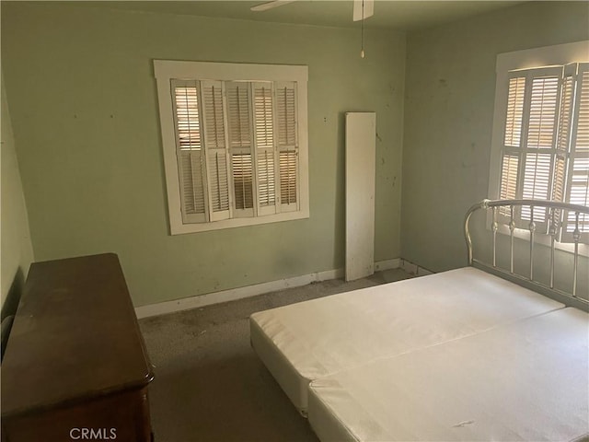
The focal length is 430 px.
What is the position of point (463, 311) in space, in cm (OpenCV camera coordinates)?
(104, 56, 262)

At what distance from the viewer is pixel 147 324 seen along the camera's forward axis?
342 cm

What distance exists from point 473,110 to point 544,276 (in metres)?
1.42

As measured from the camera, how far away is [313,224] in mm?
4066

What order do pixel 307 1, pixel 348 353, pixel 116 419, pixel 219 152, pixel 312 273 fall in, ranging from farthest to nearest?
pixel 312 273 > pixel 219 152 > pixel 307 1 > pixel 348 353 > pixel 116 419

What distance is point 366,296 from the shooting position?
2.85m

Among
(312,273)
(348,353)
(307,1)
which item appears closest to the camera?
(348,353)

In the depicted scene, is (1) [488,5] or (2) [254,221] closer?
(1) [488,5]

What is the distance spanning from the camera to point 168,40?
126 inches

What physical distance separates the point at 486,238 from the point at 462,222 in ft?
0.94

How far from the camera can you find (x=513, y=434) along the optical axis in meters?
1.64

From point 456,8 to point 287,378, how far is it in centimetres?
283

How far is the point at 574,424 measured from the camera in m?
1.69

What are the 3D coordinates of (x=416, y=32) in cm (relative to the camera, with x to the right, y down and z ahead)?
(114, -177, 400)

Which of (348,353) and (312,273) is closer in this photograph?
(348,353)

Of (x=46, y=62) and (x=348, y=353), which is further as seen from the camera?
(x=46, y=62)

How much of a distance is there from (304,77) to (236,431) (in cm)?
282

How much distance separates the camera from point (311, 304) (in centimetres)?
277

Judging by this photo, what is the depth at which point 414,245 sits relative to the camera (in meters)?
4.37

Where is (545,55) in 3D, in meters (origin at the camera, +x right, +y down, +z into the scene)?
(1.68, -1.10, 2.85)

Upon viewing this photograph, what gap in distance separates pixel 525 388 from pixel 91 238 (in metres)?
2.98

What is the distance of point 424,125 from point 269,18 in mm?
1722

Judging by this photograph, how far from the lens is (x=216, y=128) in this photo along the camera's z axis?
3453 millimetres
